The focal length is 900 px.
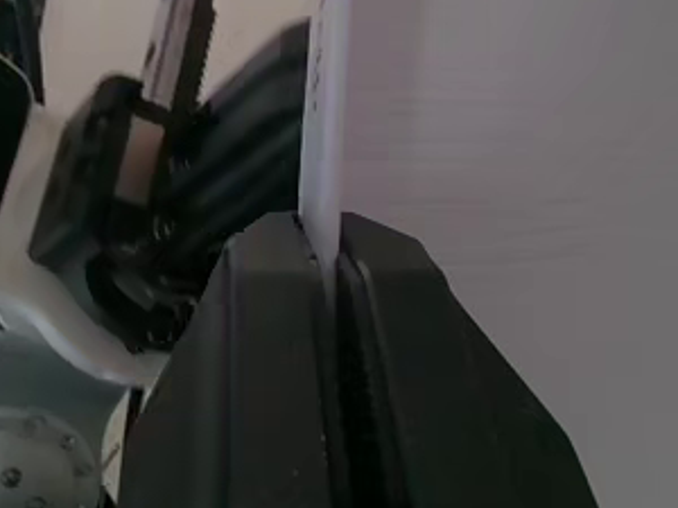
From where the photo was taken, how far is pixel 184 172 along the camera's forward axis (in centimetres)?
17.7

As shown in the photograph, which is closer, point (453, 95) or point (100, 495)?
point (453, 95)

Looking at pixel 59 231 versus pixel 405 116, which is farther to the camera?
pixel 59 231

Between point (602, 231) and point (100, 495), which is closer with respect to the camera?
point (602, 231)

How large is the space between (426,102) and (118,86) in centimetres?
7.5

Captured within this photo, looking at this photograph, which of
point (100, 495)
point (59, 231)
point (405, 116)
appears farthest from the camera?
point (100, 495)

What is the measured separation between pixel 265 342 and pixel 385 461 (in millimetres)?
13

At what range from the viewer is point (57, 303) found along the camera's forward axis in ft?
0.595

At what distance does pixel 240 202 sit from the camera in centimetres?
16.7

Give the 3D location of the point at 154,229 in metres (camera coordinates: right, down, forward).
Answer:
(-0.037, -0.005, 0.175)

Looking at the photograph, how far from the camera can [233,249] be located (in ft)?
0.272

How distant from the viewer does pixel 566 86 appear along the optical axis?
0.130 m

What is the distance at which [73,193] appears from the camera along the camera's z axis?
0.553ft

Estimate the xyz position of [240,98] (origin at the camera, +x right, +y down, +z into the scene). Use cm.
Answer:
(-1.9, -3.0, 16.8)

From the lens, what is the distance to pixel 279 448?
63 millimetres

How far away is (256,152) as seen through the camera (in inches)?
6.31

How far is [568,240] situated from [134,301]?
90 millimetres

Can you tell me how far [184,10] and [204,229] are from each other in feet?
0.163

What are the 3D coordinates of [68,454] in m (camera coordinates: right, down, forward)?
(-0.080, 0.060, 0.263)

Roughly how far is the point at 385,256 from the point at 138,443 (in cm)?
2.8

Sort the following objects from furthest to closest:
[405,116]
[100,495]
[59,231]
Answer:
[100,495], [59,231], [405,116]

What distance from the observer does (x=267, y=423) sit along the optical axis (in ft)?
0.211

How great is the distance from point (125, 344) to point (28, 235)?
0.102 feet
